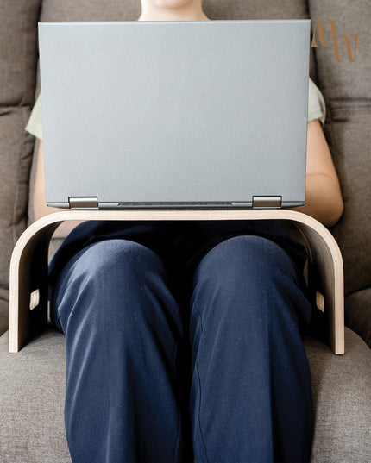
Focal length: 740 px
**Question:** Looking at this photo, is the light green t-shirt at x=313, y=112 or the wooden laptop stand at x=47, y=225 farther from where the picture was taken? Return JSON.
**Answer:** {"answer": "light green t-shirt"}

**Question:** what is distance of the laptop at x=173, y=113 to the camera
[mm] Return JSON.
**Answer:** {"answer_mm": 828}

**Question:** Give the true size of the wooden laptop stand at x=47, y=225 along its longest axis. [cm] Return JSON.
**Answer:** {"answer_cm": 40.8}

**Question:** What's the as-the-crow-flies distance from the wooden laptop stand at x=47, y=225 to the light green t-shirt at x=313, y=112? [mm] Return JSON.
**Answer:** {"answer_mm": 499}

